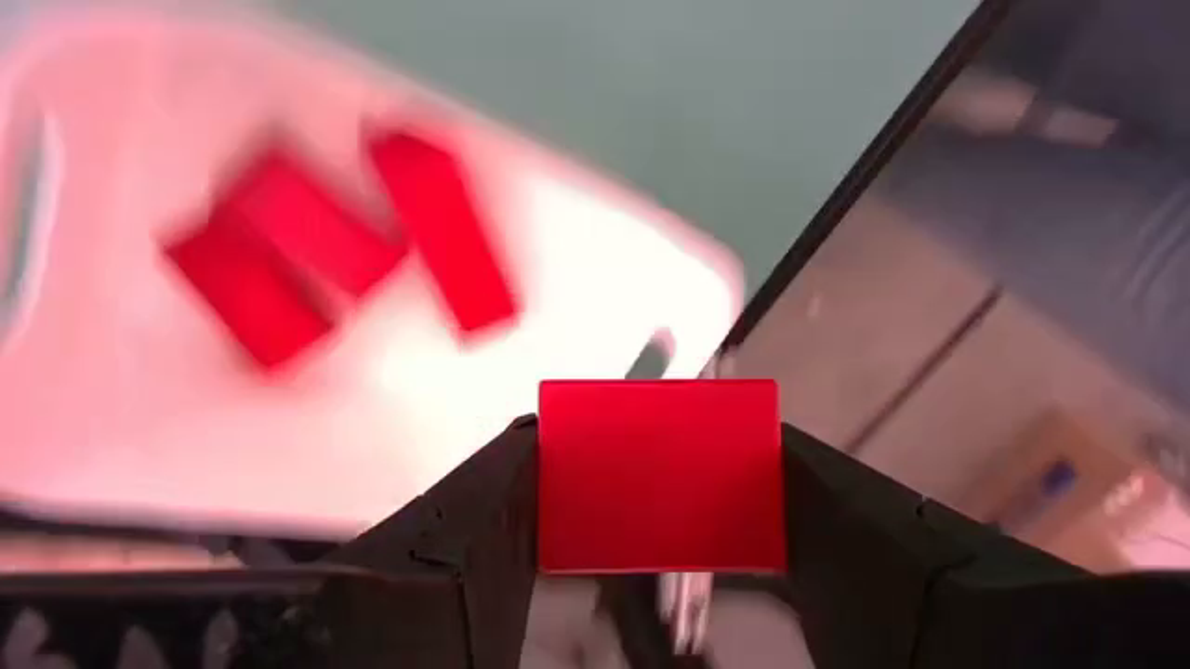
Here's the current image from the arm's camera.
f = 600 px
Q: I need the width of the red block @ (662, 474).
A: Approximately 3.7 cm.
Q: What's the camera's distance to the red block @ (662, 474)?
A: It's 9.0 cm away.
